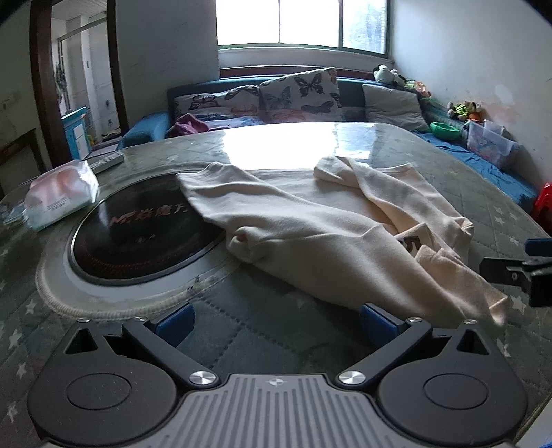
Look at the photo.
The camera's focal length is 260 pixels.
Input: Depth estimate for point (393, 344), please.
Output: 7.5 cm
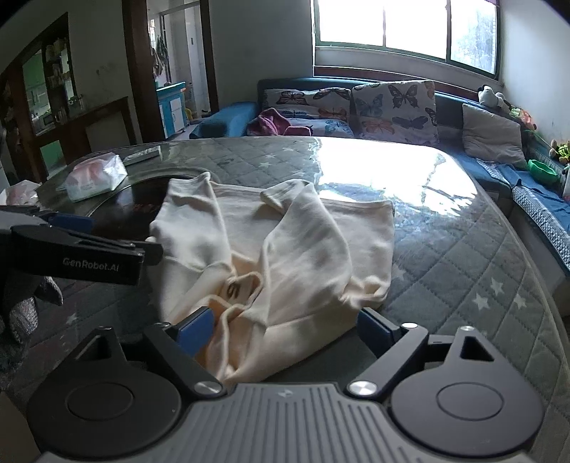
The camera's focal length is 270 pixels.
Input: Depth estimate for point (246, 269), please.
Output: 26.1 cm
